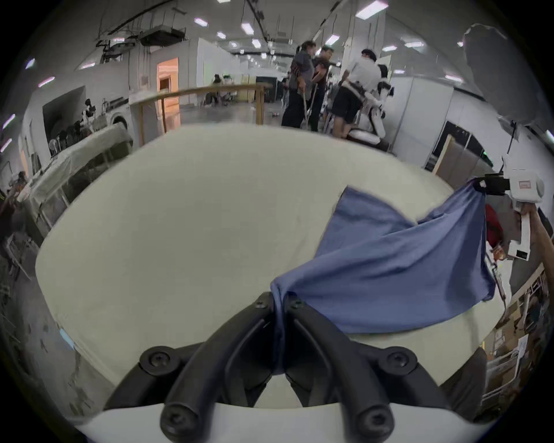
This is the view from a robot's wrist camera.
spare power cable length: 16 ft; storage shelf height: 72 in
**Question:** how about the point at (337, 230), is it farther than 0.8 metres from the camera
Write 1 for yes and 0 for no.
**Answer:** 0

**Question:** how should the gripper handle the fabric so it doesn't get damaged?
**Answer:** hold it gently by the edge and avoid pulling it too hard.

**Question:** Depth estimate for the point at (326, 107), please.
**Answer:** ~2.12 metres

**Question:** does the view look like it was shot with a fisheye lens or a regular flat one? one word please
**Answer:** fisheye

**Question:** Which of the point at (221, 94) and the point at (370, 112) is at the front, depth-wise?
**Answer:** The point at (370, 112)

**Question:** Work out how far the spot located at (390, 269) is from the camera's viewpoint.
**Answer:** ~0.21 metres

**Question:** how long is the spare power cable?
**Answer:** 16 ft

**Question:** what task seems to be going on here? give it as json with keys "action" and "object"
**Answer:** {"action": "spreading or folding", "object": "blue cloth"}

